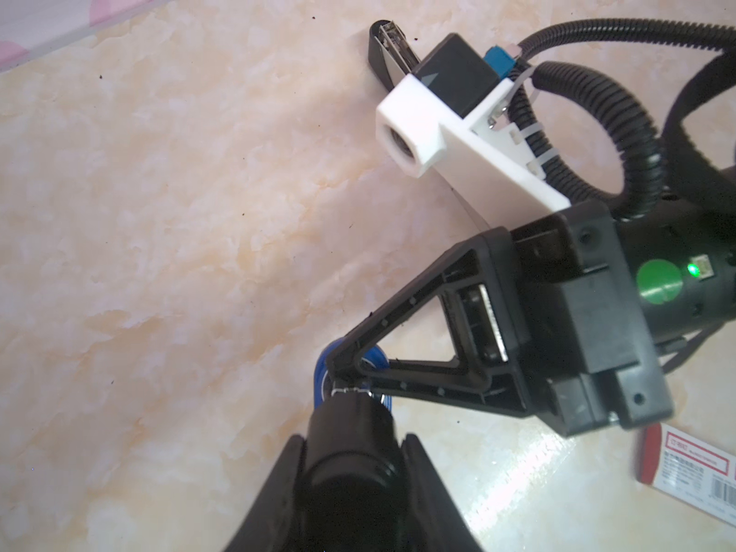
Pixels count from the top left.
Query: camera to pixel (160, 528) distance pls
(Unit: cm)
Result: 17.7
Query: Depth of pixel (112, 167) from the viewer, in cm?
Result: 22.8
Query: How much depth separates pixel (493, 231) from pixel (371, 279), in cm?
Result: 10.8
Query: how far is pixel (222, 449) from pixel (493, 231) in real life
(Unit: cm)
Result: 19.6
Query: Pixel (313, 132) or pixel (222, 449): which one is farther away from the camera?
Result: pixel (313, 132)
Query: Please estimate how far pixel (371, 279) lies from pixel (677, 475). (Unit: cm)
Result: 23.2
